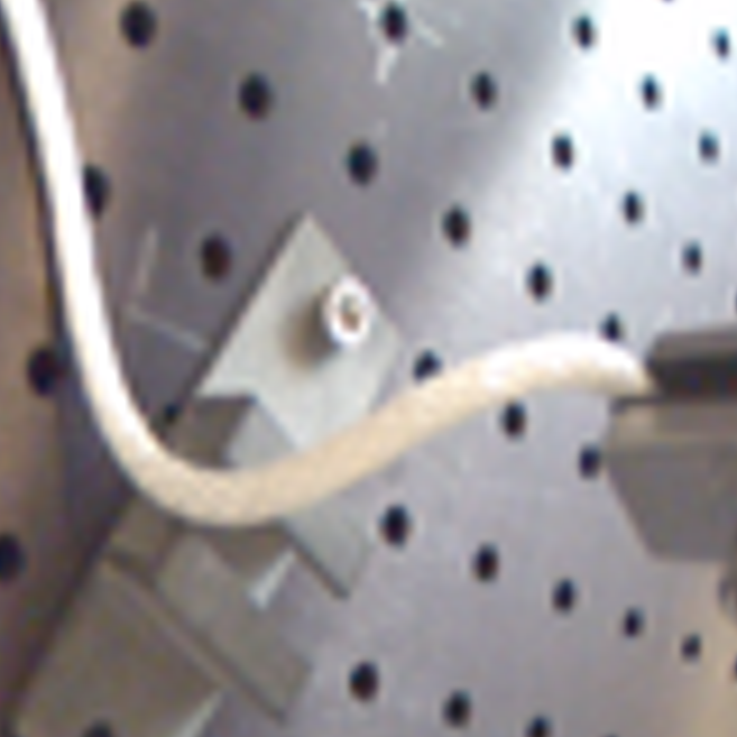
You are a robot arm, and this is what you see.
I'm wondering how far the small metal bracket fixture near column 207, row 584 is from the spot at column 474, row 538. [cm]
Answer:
Around 7.8 cm.
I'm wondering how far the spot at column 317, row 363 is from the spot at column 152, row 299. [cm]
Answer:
Around 3.3 cm.
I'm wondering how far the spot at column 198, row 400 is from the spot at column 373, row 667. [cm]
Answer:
Around 6.4 cm.
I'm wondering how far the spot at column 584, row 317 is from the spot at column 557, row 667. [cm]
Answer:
Around 6.2 cm.
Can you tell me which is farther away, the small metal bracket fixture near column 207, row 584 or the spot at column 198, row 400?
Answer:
My answer is the spot at column 198, row 400.
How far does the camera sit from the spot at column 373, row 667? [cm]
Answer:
Maybe 20.1 cm.
